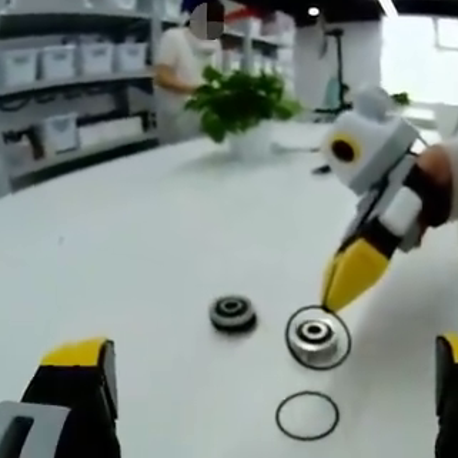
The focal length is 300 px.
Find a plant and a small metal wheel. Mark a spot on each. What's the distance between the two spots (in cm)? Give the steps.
Plant: pixel (238, 100), depth ~ 84.4 cm
Small metal wheel: pixel (231, 314), depth ~ 25.7 cm
Offset across the image ~ 40.0 cm
Depth offset = 84.4 - 25.7 = 58.7 cm
Straight-line distance = sqrt(offset across the image**2 + depth offset**2) = sqrt(40.0**2 + 58.7**2) = 71.0 cm
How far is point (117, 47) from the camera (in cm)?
191.5
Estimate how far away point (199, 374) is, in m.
0.211
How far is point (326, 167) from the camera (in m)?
0.798
